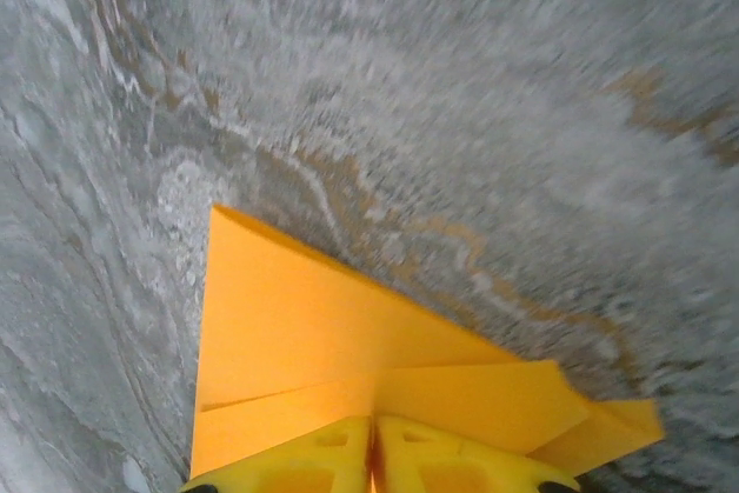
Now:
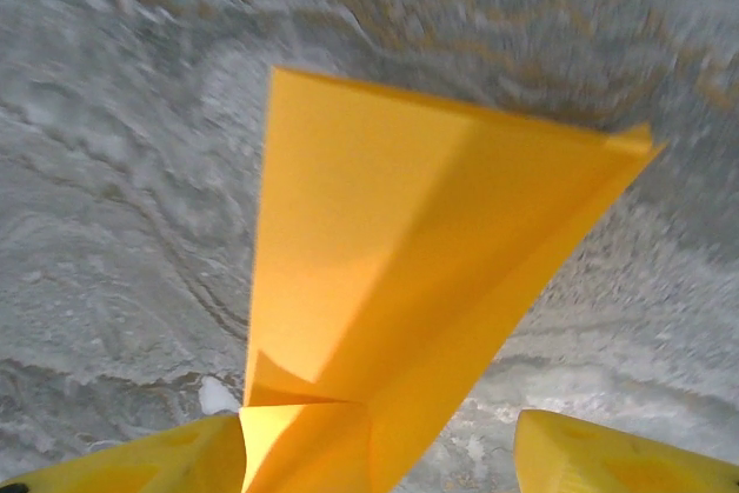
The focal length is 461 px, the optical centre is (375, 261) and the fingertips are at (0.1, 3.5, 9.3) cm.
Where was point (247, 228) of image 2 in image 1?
[180, 354]
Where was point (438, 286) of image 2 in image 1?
out of view
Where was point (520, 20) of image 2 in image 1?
[538, 312]
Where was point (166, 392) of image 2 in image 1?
[99, 444]
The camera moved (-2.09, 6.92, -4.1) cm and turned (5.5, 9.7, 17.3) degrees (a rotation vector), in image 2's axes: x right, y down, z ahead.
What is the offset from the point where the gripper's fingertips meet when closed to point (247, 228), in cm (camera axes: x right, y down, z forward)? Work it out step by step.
In image 1: (180, 354)
Lens distortion: small
With the camera's turn undone = (180, 354) rotated by (-5.5, -9.7, -17.3) degrees = (123, 485)
Shift in y = 485 - 228 = 257 px
Pixels from centre = 485 - 261 = 224 px
Depth = (focal length * move down - pixels from centre * move ahead) / shift = (461 * 6.92 - 224 * (-4.1)) / 257 = (3190.12 - (-918.4)) / 257 = 4108.52 / 257 = 16.0 cm
Right of the camera = (x - centre x) * depth / focal length = (247 - 375) * 16.0 / 461 = -4.4 cm
Down from the camera = (y - centre y) * depth / focal length = (228 - 261) * 16.0 / 461 = -1.1 cm
Offset = (right, down, depth) - fingertips = (-4.4, -1.1, 16.0) - (0.1, 3.5, 9.3) = (-4.5, -4.6, 6.7) cm
Is that point where the fingertips would close? no
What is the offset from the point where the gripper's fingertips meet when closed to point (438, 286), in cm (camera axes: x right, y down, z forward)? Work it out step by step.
In image 1: out of view, so can't triangulate
Depth by eye ~ 13.4 cm
Right of the camera = (x - centre x) * depth / focal length = (438 - 375) * 13.4 / 461 = 1.8 cm
Down from the camera = (y - centre y) * depth / focal length = (286 - 261) * 13.4 / 461 = 0.7 cm
Offset = (right, down, depth) - fingertips = (1.8, 0.7, 13.4) - (0.1, 3.5, 9.3) = (1.7, -2.8, 4.1) cm
Is that point where the fingertips would close? no
